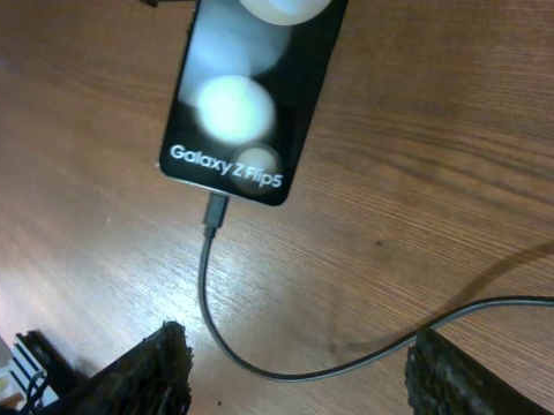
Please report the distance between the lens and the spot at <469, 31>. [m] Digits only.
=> 0.206
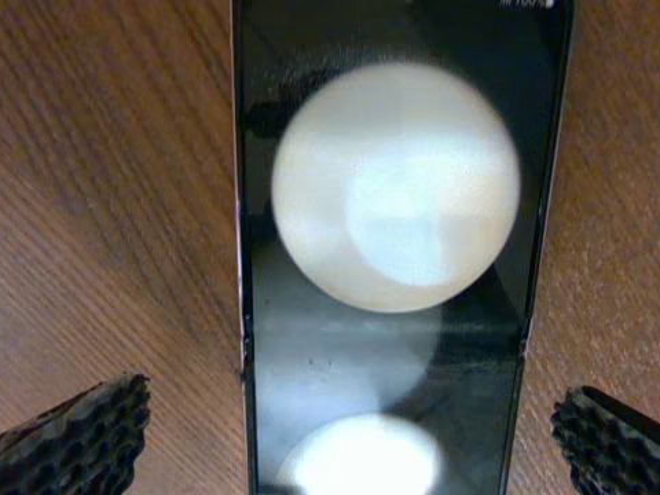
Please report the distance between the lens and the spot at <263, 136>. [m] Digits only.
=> 0.102
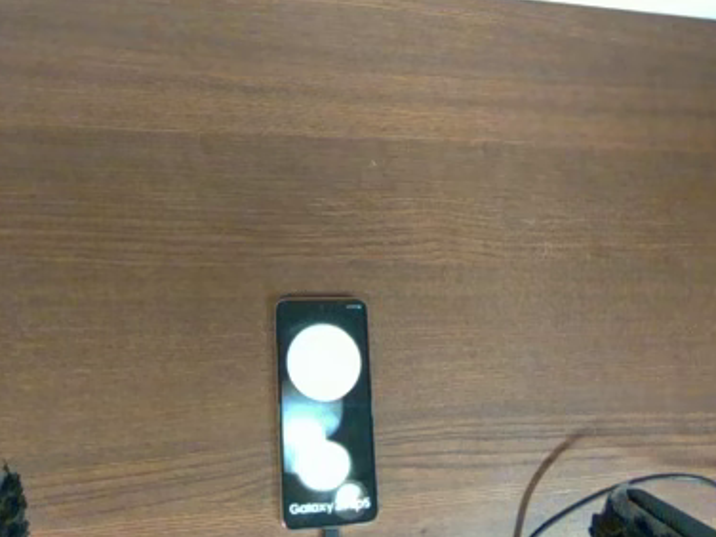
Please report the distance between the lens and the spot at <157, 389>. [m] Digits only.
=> 0.425
